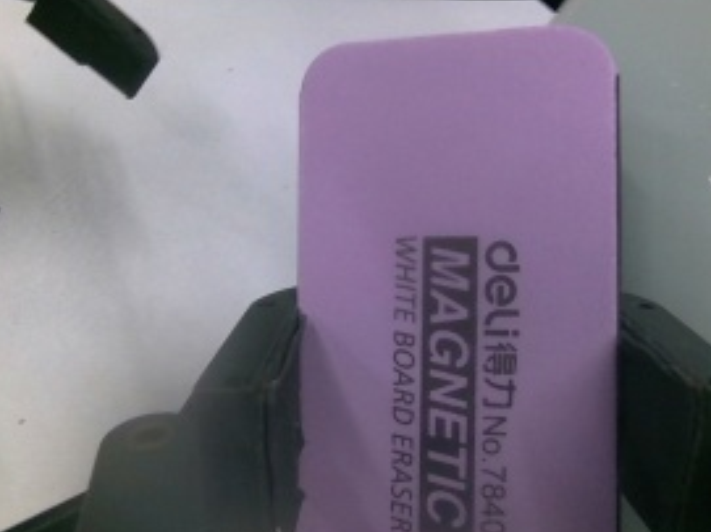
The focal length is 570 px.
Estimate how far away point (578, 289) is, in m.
0.08
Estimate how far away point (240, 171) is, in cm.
25.9
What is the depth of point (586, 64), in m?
0.08
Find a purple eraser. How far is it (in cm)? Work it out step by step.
Location: (457, 247)
Endpoints: (308, 318), (615, 318)
Apparent size = 615 - 308 = 307 px
Actual size ≈ 4.2 cm
Distance from the camera = focal length · actual size / apparent size = 570 · 4.2 / 307 = 7.8 cm
